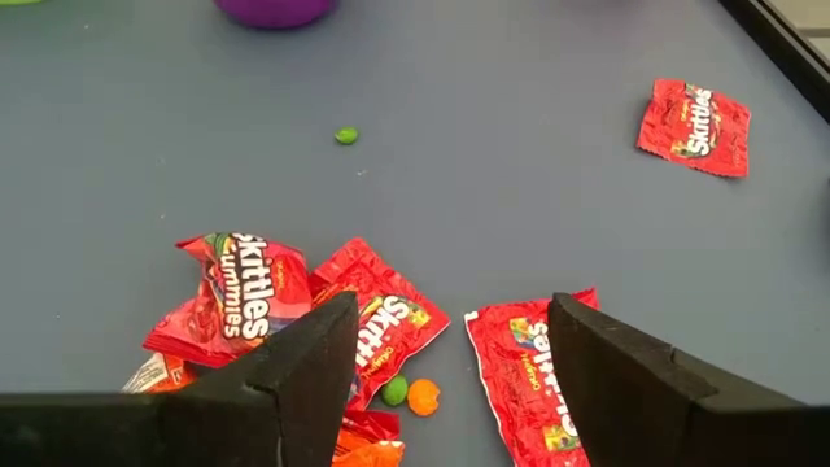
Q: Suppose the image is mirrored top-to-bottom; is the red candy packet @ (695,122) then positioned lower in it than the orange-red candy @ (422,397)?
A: Yes
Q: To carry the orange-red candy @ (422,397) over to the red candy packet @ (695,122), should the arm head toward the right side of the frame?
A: Yes
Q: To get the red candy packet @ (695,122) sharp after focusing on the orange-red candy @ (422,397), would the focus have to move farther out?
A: Yes
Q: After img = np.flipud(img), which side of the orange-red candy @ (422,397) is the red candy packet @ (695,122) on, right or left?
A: Right
